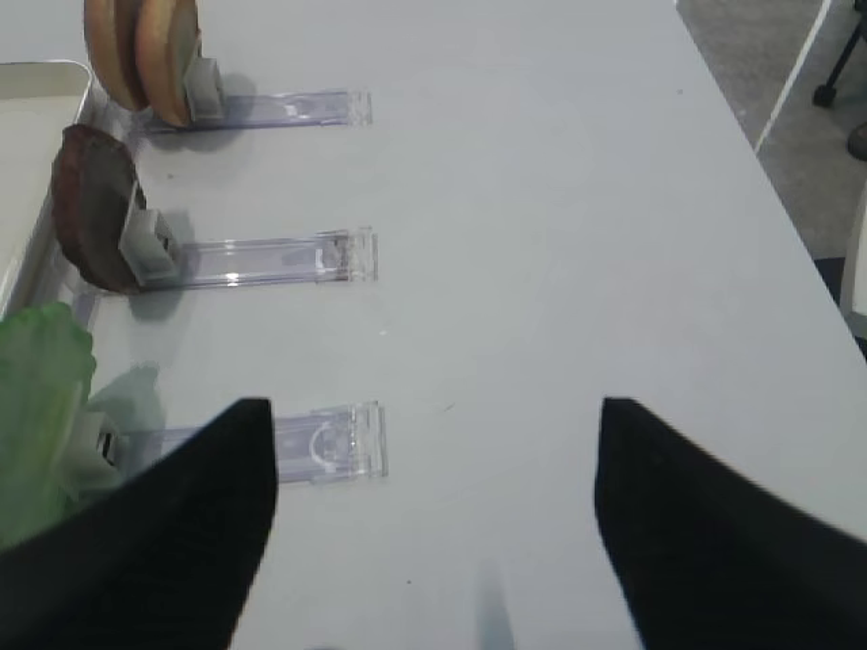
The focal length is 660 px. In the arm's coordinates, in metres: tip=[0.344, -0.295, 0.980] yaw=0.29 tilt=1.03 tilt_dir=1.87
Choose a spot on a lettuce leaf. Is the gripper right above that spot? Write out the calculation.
Lettuce leaf: pixel (42, 405)
Where the gripper would land: (440, 641)
Gap right in the picture ≈ -0.151 m
Gap up in the picture ≈ 0.069 m
Picture right, in the arm's axes = (cos(yaw), sin(yaw)) = (cos(0.29), sin(0.29)) = (0.958, 0.286)
Picture up, in the arm's axes = (-sin(yaw), cos(yaw)) = (-0.286, 0.958)
Move = gap right × picture right + gap up × picture up = -0.151 × (0.958, 0.286) + 0.069 × (-0.286, 0.958) = (-0.164, 0.023) m
New position = tip + move = (0.344, -0.295) + (-0.164, 0.023) = (0.180, -0.272) m
Distance to move = √((-0.164)² + 0.023²) = 0.166 m
Lined up (within 0.02 m)? 0.166 ≥ 0.02, so no
